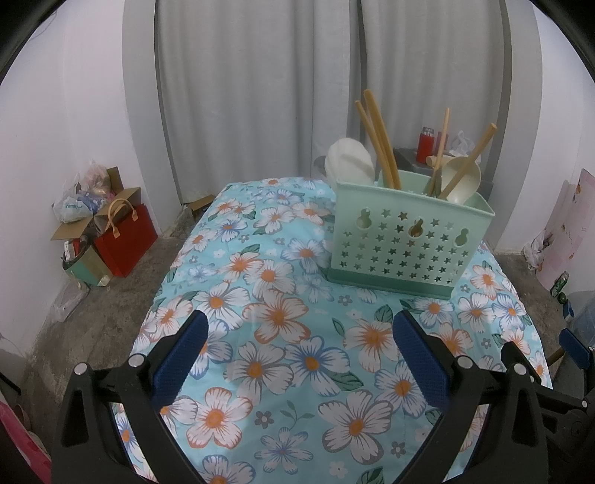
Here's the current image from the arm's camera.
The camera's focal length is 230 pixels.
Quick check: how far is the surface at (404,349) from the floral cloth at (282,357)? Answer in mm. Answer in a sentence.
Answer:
The direct distance between the surface at (404,349) and the floral cloth at (282,357) works out to 156 mm.
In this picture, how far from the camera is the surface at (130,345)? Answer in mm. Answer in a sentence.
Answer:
The camera sees the surface at (130,345) at a depth of 680 mm.
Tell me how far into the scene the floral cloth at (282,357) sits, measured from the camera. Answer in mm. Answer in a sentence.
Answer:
Judging by eye, the floral cloth at (282,357) is 215 mm from the camera.
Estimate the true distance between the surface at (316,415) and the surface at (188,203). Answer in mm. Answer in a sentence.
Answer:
Taking depth into account, the surface at (316,415) and the surface at (188,203) are 1547 mm apart.
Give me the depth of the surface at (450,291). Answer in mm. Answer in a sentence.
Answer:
Looking through the camera, the surface at (450,291) is about 259 mm away.
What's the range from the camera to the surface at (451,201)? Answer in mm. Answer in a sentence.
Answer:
The range from the camera to the surface at (451,201) is 220 mm.
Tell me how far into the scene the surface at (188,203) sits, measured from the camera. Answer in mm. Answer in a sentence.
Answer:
Seen from the camera, the surface at (188,203) lies at a depth of 1429 mm.
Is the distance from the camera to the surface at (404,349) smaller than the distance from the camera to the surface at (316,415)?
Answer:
Yes.
